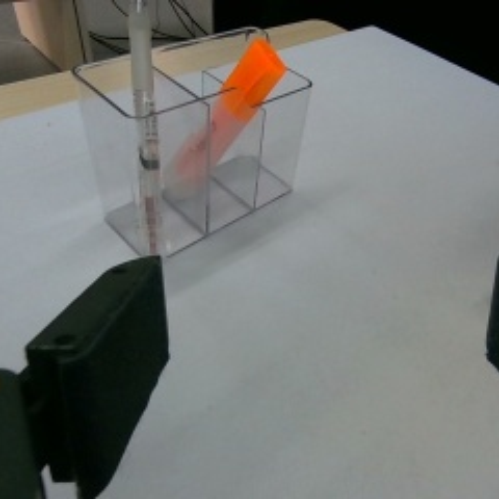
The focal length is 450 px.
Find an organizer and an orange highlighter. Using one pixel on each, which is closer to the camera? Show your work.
Organizer: at (208, 200), depth ≈ 27.5 cm
Orange highlighter: at (256, 75), depth ≈ 24.5 cm
Depths: 24.5 < 27.5
Closer to the camera: orange highlighter
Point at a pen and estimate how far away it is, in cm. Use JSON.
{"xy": [136, 59], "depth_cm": 24.1}
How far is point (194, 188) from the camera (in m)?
0.259
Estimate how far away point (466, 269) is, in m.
0.313
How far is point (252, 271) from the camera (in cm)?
28.6
